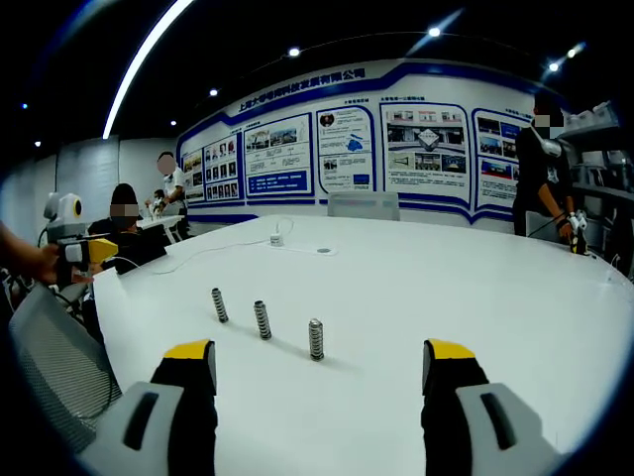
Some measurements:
distance from the wall near (396,139) to the springs near (263,319) - 7.2 feet
viewer distance to the springs near (263,319) - 0.8 feet
depth of pixel (226,366) - 0.7 feet
pixel (232,252) distance from lens - 2.1 feet
farther-by pixel (382,79) vs pixel (305,374) - 4.9 feet
true distance pixel (382,79) to pixel (305,374) - 8.5 feet
the wall near (396,139) distance to camera - 6.2 feet
closest between pixel (247,177) and pixel (413,150) - pixel (413,150)
